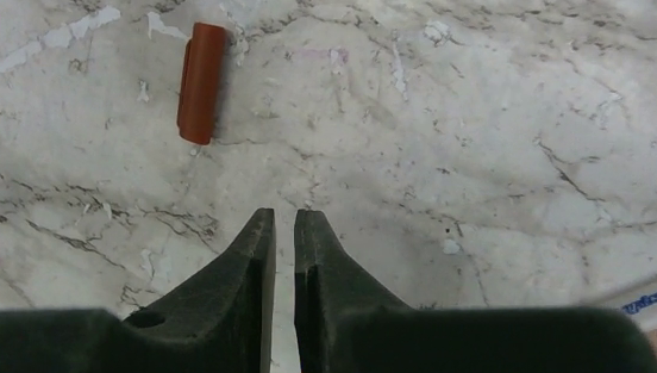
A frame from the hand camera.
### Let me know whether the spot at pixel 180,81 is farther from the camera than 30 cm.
no

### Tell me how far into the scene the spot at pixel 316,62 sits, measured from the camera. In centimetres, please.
~17.7 cm

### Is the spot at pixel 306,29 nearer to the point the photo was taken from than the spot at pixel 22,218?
yes

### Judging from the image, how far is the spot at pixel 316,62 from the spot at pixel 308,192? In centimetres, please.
~4.6 cm

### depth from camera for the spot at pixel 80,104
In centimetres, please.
~19.7 cm

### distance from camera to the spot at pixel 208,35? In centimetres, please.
~17.4 cm

